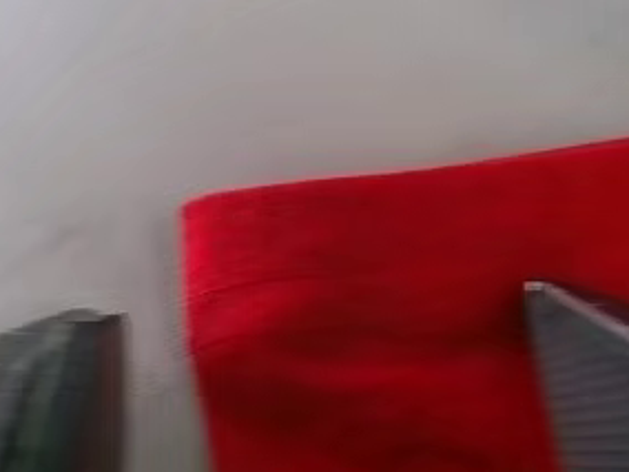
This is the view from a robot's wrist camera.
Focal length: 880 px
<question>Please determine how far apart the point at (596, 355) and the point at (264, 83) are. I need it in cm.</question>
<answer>6.2</answer>
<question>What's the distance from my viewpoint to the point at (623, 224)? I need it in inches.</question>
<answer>4.2</answer>
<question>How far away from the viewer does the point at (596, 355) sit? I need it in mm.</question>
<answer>84</answer>
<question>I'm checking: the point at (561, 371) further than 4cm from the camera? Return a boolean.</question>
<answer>true</answer>
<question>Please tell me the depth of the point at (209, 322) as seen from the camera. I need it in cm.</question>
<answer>10.0</answer>
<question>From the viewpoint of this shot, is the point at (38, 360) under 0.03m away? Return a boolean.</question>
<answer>false</answer>
